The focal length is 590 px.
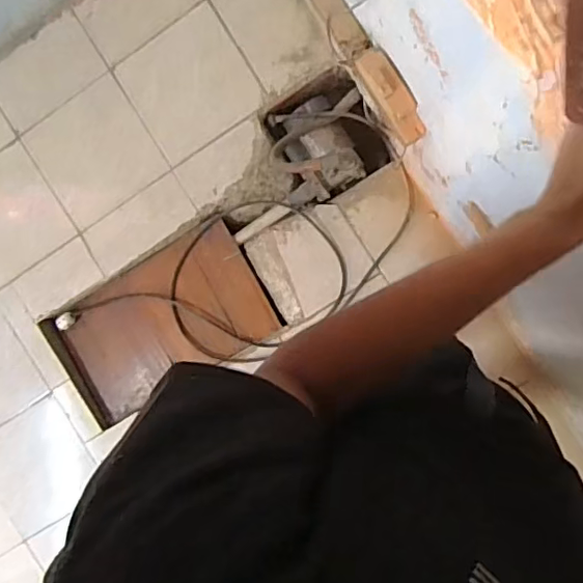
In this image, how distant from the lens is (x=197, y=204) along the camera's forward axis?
4.756 feet

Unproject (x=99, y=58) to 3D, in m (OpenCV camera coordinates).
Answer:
(-0.484, -0.587, 1.453)

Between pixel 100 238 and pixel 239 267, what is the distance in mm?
376

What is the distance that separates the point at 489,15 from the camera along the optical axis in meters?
0.547

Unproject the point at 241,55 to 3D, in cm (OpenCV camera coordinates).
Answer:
(-12.5, -58.7, 144.0)

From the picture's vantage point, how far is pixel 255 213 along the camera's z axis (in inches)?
57.28

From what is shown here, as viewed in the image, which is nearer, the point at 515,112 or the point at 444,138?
the point at 515,112

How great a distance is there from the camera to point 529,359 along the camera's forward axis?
136.3 cm

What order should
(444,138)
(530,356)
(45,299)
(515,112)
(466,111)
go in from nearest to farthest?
1. (515,112)
2. (466,111)
3. (444,138)
4. (530,356)
5. (45,299)

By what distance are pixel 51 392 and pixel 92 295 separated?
0.285 m

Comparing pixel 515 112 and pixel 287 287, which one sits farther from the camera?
pixel 287 287

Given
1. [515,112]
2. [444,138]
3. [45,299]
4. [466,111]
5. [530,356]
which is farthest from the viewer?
[45,299]

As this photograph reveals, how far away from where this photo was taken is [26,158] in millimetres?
1497

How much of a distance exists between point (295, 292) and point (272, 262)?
3.59 inches

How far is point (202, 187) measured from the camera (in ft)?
4.762

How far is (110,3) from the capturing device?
1431 mm

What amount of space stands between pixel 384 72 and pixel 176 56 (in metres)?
0.703

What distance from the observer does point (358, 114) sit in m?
1.416

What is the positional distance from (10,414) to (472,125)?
1.390 meters

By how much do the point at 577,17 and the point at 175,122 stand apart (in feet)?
4.082

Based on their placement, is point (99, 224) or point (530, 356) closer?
point (530, 356)

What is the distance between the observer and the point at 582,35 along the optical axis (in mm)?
359

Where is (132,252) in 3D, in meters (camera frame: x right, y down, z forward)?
(-0.408, -0.101, 1.488)
